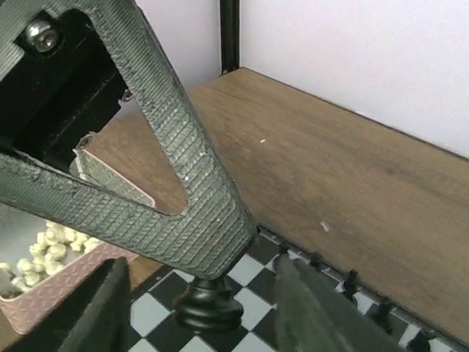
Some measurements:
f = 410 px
fingertips to the black pawn at (419, 346), forward component along the approach axis only in m? Round it. Just the number.

0.15

Relative to my gripper, is the black pawn at (419, 346) on the left or the right?

right

